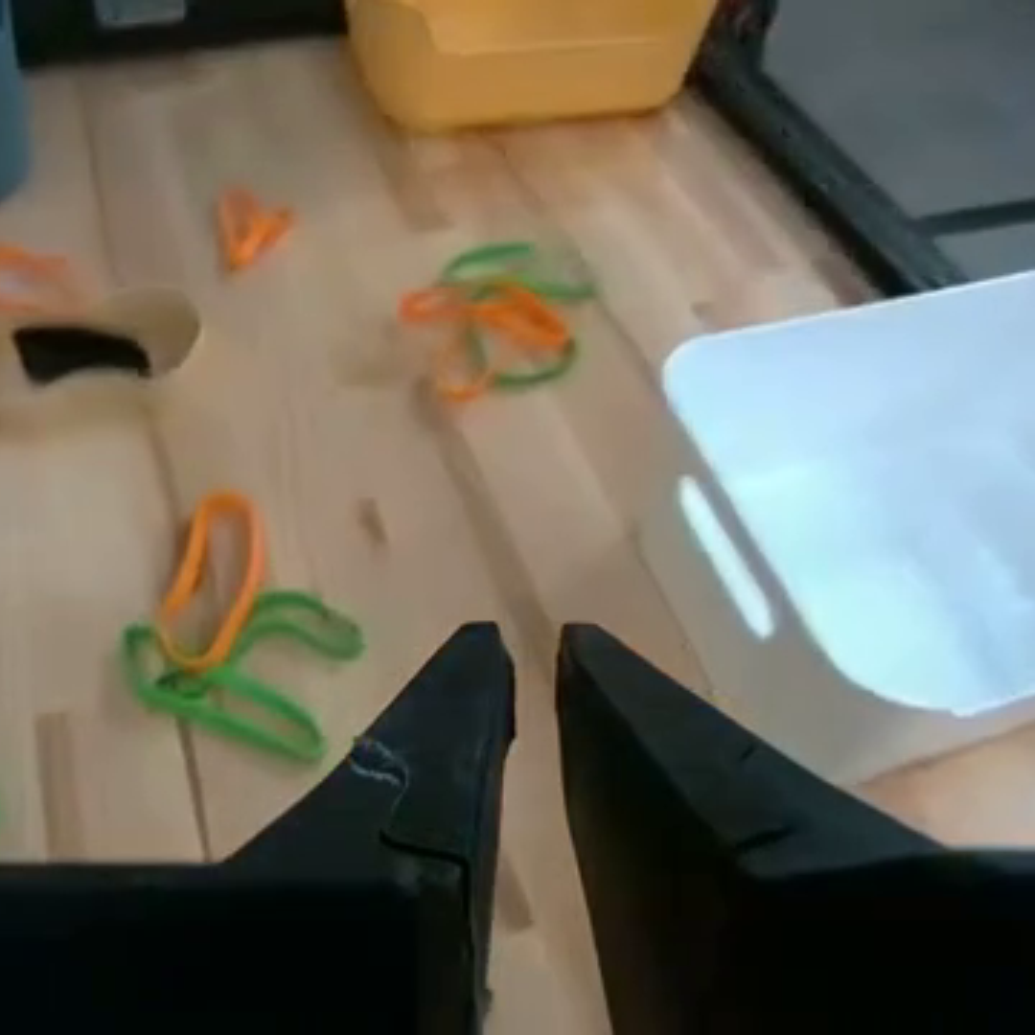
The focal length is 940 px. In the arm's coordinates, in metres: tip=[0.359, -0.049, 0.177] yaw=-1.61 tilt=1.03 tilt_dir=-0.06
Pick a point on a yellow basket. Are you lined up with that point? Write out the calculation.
Yellow basket: pixel (470, 61)
Going straight down, the gripper lands at: (467, 1002)
Offset right in the image: about 0.000 m
Offset up in the image: about 0.425 m
Image right, in the arm's axes = (cos(yaw), sin(yaw)) = (cos(-1.61), sin(-1.61)) = (-0.039, -0.999)
Image up, in the arm's axes = (-sin(yaw), cos(yaw)) = (0.999, -0.039)
Move = offset right * image right + offset up * image up = 0.000 * (-0.039, -0.999) + 0.425 * (0.999, -0.039) = (0.425, -0.017) m
Goal = tip + move = (0.359, -0.049) + (0.425, -0.017) = (0.784, -0.066) m
Length of the move = sqrt(0.425^2 + (-0.017)^2) = 0.425 m
Lined up (within 0.02 m)? 0.425 >= 0.02, so no
